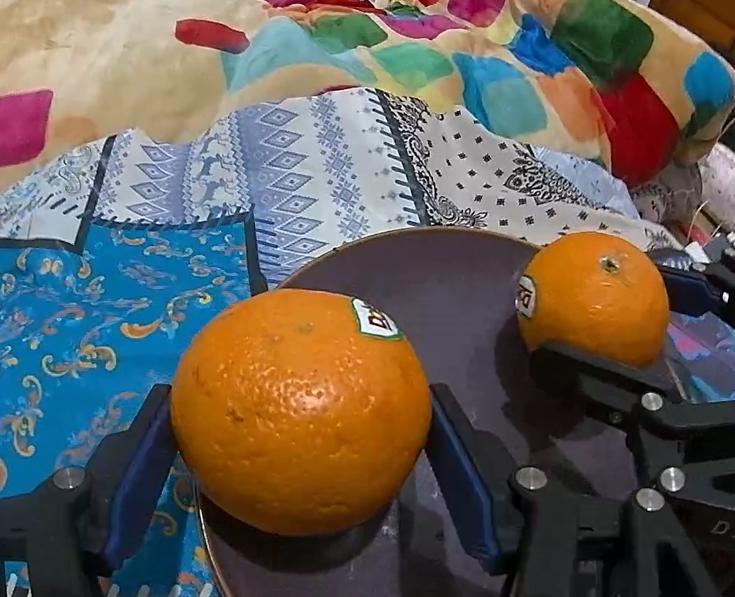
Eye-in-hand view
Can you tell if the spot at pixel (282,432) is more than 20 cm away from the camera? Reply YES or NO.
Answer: NO.
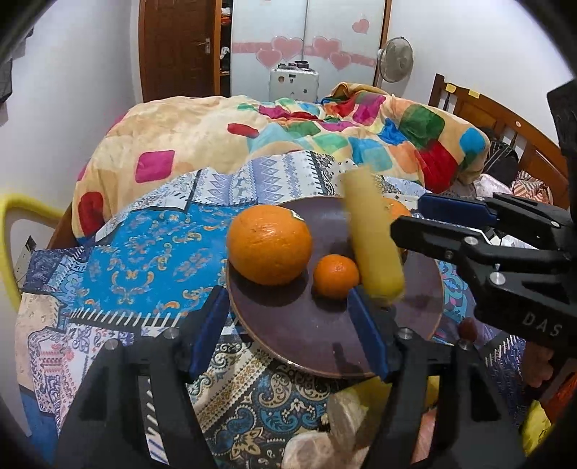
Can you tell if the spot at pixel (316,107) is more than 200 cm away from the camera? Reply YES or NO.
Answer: NO.
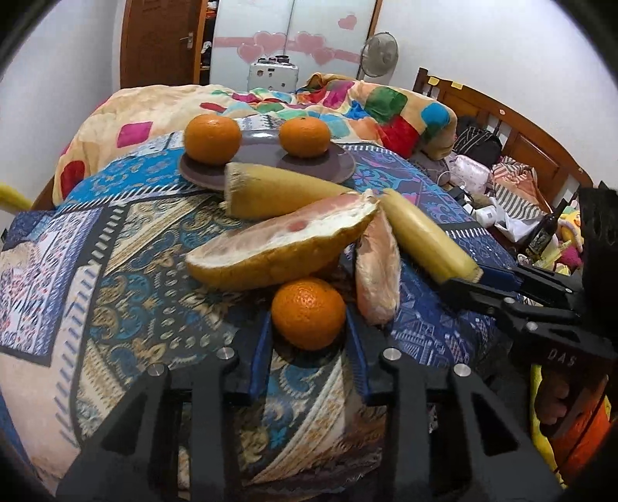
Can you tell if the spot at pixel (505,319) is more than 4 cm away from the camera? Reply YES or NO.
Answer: YES.
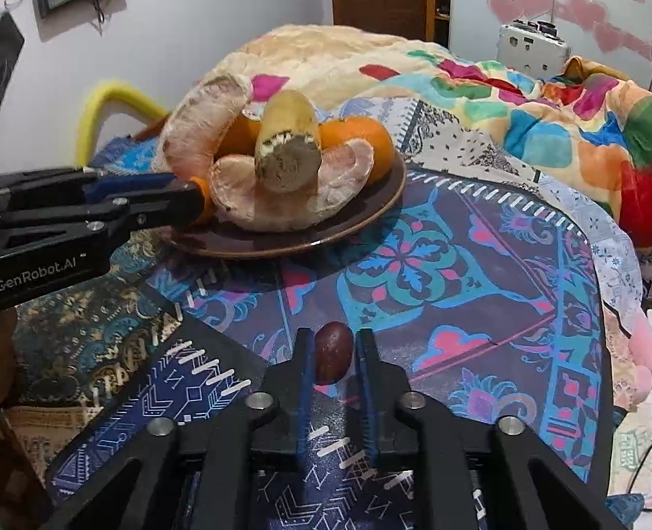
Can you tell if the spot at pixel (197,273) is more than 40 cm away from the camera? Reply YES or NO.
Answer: NO.
